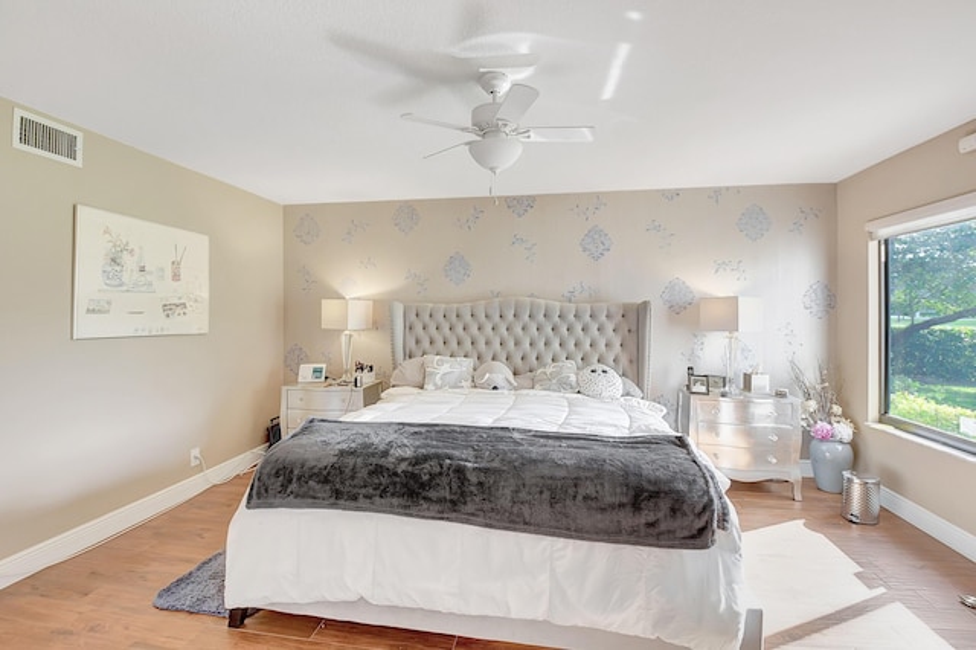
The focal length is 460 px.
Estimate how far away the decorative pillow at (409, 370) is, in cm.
419.5
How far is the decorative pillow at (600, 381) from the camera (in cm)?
369.1
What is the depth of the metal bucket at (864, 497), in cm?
307.8
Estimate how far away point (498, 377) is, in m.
3.973
